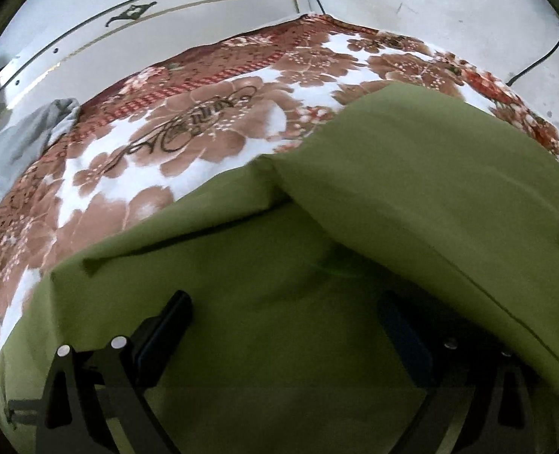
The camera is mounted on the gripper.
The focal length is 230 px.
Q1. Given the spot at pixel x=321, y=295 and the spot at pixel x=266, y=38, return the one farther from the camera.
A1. The spot at pixel x=266, y=38.

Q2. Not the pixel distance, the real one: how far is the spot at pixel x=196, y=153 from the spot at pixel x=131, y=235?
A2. 10.1 centimeters.

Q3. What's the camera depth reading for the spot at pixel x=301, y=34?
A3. 44.8 centimeters.

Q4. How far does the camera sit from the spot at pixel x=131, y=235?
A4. 12.6 centimeters.

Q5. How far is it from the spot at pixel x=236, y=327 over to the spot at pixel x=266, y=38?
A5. 65.3 centimeters.

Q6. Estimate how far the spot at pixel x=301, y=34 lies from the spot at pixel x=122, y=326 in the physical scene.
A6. 67.7 centimeters.

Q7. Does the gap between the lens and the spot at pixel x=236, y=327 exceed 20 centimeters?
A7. No.

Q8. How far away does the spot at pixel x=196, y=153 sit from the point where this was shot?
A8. 19.5 centimeters.

